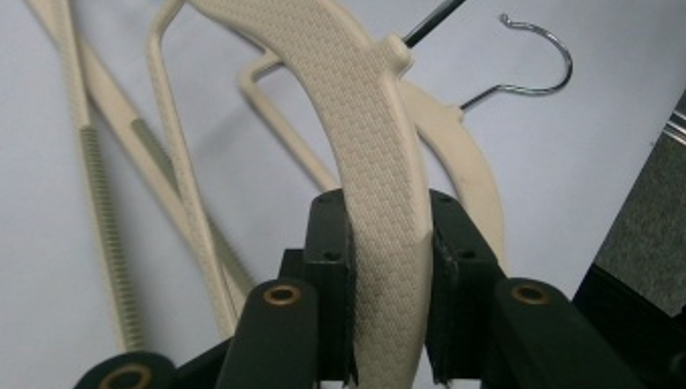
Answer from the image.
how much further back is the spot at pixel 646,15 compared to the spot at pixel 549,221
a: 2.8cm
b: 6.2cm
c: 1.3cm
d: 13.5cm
b
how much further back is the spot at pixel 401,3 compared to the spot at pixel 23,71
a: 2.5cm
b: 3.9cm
b
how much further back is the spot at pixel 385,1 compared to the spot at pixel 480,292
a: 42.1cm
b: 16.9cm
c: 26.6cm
b
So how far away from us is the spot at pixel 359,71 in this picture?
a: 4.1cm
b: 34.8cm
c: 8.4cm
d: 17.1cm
c
